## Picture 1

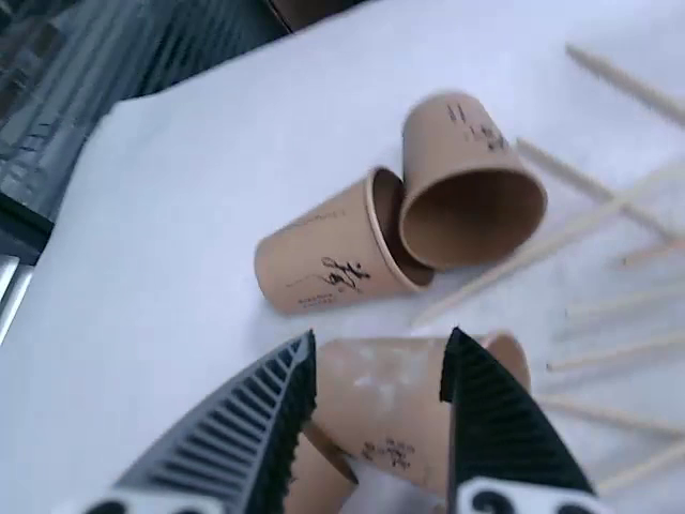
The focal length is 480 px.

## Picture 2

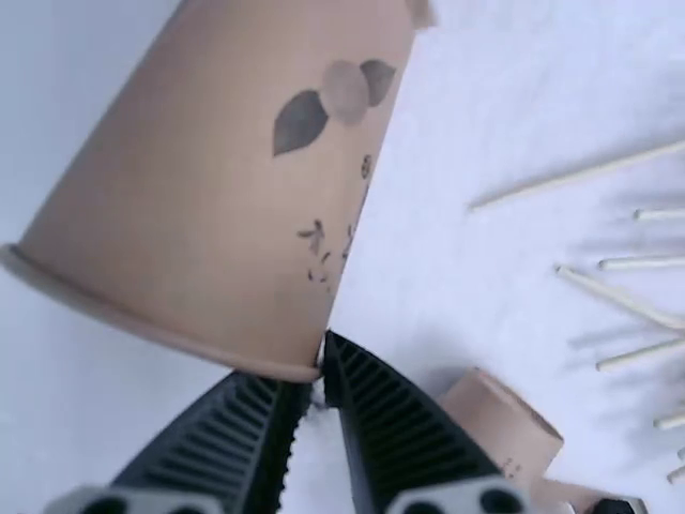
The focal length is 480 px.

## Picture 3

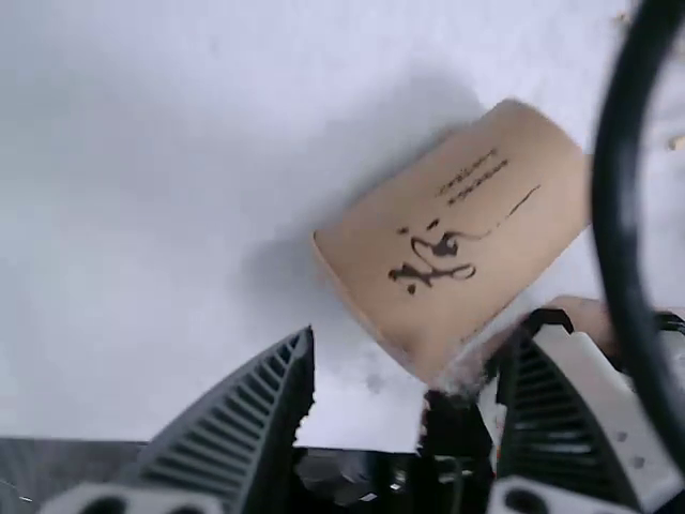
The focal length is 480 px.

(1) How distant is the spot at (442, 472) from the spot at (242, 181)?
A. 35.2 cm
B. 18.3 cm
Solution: B
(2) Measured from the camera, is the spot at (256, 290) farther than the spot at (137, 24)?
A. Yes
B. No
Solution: A
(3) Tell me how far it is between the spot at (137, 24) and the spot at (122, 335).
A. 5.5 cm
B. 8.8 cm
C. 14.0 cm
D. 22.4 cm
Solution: C
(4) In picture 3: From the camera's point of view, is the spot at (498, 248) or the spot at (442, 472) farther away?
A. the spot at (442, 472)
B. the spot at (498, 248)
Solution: A
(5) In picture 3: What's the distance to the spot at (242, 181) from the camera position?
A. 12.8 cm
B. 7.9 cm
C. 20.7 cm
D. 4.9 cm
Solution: C
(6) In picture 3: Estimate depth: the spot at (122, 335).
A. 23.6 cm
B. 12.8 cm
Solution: A
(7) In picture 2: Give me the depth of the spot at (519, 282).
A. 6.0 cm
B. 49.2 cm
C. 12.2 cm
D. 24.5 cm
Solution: D
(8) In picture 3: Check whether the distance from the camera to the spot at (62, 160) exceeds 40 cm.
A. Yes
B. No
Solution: B
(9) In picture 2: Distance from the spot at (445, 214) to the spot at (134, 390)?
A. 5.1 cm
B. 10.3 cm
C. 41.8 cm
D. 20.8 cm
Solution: D
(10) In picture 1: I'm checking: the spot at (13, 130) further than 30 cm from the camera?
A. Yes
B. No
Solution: A
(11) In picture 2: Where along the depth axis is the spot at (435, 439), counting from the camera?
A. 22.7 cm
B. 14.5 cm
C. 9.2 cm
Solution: C
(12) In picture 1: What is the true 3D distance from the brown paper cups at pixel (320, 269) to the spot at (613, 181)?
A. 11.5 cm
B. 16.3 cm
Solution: B
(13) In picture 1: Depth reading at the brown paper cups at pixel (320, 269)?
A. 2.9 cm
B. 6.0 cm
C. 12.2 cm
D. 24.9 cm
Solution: D
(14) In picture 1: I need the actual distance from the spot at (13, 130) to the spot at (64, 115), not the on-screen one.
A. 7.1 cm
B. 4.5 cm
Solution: A
